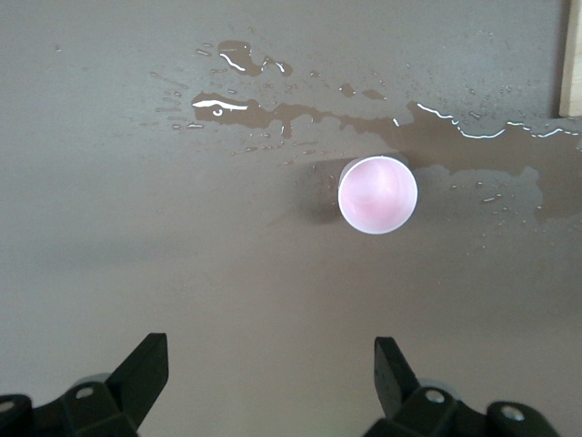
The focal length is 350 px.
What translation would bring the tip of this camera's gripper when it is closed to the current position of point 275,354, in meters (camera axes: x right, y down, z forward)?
(-0.016, 0.124, 0.332)

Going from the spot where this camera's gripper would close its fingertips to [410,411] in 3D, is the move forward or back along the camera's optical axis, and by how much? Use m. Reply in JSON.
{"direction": "back", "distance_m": 0.065}

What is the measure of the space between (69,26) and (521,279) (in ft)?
2.02

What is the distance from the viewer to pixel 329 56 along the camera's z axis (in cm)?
38.1

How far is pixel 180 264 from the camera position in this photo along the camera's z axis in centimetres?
45.7

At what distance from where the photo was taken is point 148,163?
0.42 meters

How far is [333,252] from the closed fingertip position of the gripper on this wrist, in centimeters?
29.3

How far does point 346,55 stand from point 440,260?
0.901 feet

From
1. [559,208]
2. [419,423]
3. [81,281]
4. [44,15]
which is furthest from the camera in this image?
[81,281]

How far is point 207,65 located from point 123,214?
8.20 inches

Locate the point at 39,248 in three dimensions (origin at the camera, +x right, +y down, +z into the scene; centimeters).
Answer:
(-33.1, 3.5, 45.4)

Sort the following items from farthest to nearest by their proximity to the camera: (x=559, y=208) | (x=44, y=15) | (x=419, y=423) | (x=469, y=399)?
(x=469, y=399)
(x=559, y=208)
(x=44, y=15)
(x=419, y=423)

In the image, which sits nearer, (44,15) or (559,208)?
(44,15)

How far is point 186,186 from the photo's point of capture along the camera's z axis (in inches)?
16.79

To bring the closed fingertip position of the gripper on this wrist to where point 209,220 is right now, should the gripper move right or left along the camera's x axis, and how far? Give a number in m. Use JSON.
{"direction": "left", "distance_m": 0.095}

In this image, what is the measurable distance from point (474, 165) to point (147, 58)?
39.1cm

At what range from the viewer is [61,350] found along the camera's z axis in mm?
500

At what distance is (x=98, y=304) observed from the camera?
477mm

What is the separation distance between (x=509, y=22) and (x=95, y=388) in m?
0.47

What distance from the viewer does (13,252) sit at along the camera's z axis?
0.46 m

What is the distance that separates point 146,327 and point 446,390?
17.30 inches

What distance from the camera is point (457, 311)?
1.548ft

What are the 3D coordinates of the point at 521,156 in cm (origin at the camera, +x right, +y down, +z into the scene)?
(26.6, -7.8, 40.9)

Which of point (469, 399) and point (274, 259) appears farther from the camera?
point (469, 399)

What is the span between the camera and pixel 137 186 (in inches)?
16.82

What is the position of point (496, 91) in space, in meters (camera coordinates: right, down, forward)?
(0.226, -0.146, 0.389)

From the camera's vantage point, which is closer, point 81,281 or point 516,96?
point 516,96
